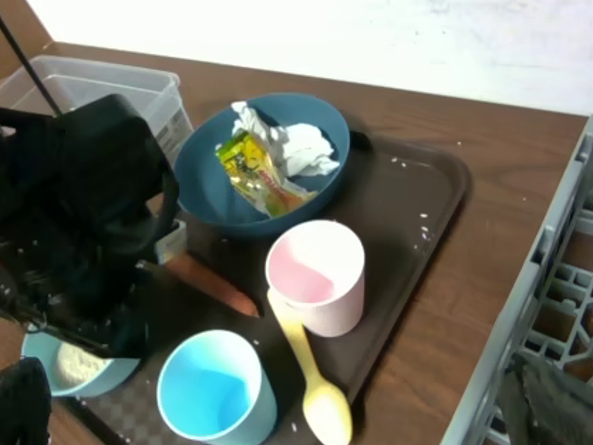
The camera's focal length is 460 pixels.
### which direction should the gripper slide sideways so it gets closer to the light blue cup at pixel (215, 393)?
Left

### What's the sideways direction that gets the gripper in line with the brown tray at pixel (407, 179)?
Right

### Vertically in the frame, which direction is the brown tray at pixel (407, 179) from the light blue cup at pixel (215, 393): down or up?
Up

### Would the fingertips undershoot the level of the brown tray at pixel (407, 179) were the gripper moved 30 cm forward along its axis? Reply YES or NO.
YES

